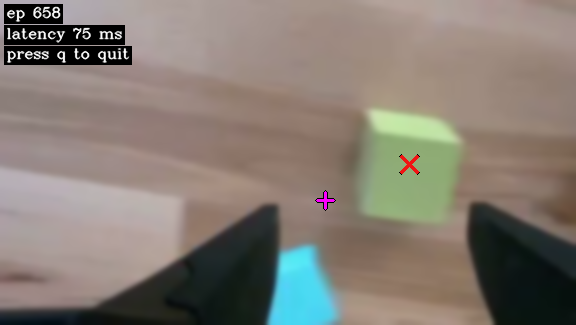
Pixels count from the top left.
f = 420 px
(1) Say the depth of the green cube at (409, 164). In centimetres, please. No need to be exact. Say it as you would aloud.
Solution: thirteen centimetres
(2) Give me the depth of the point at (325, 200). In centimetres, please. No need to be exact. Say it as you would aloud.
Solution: seventeen centimetres
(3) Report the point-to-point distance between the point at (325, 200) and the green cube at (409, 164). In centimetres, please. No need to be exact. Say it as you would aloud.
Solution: five centimetres
